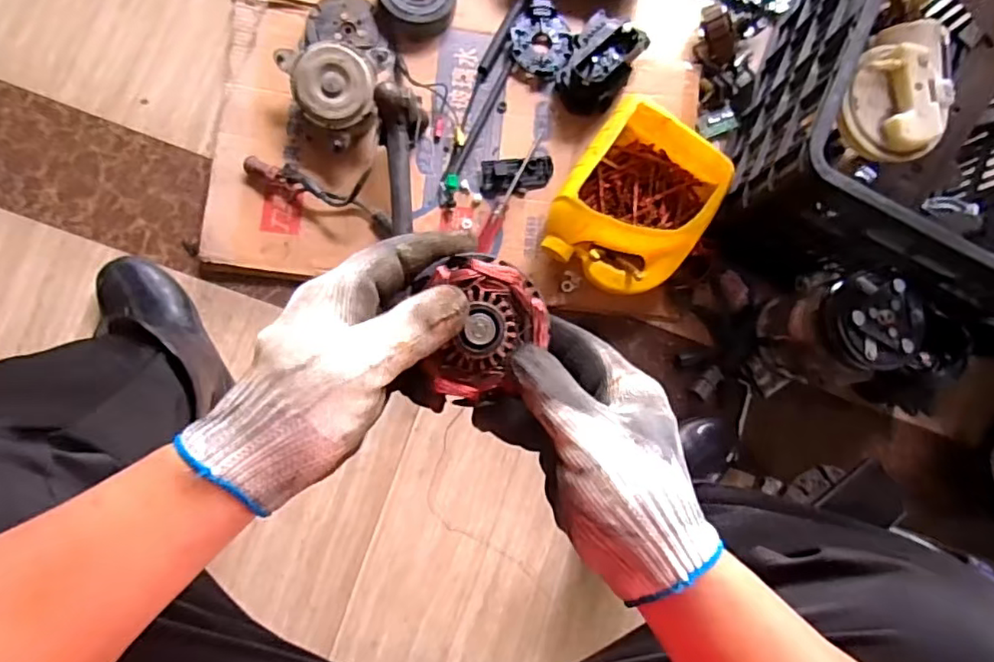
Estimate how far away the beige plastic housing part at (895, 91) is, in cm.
62.5
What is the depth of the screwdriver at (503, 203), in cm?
78.9
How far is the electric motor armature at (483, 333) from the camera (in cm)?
29.8
